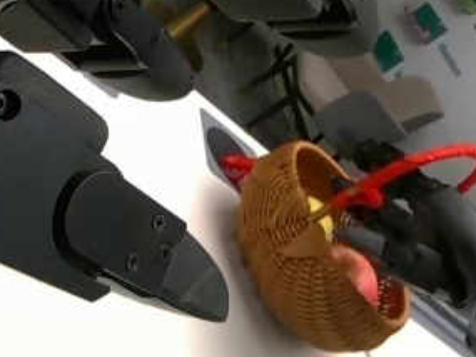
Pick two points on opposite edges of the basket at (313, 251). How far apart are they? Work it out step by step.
Real size: about 17.8 cm
Edge pixels: (262, 157), (363, 351)
Size in the image = sqrt((363 - 262)^2 + (351 - 157)^2) = 219 px
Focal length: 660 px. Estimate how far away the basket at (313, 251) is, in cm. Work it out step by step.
Distance from the camera = focal length * real size / size in the image = 660 * 17.8 / 219 = 53.6 cm
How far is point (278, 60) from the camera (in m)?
3.507
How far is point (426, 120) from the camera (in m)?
2.996
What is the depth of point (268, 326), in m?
0.539
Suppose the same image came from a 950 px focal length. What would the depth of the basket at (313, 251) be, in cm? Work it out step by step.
Distance from the camera = focal length * real size / size in the image = 950 * 17.8 / 219 = 77.2 cm
